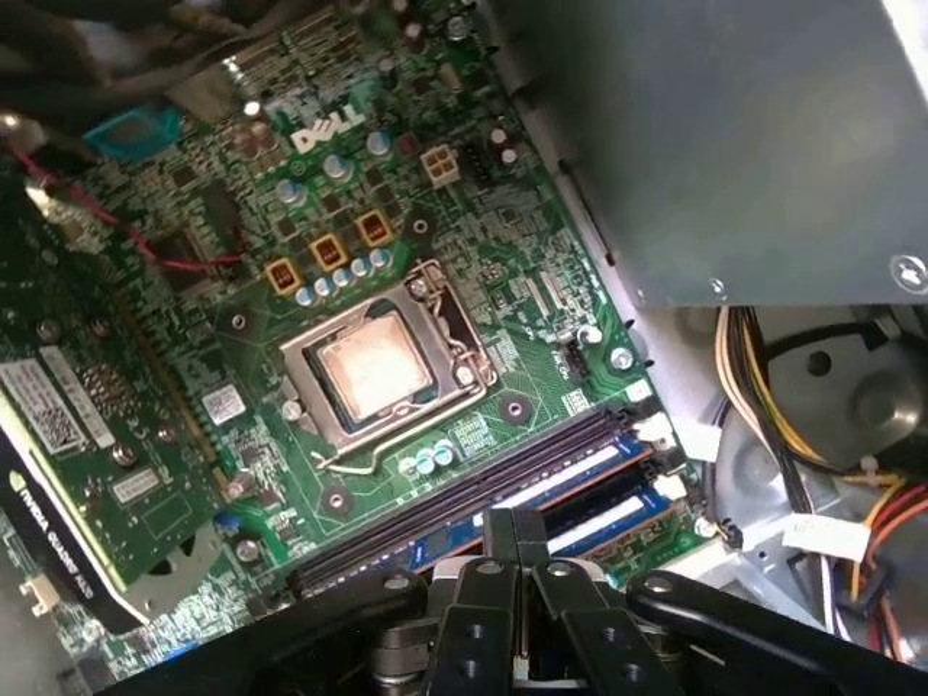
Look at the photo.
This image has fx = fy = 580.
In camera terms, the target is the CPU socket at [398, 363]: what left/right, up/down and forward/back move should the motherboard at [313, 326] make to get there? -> right by 3.1 centimeters, then down by 1.3 centimeters, then back by 0.2 centimeters
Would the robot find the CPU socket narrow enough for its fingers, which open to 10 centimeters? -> yes
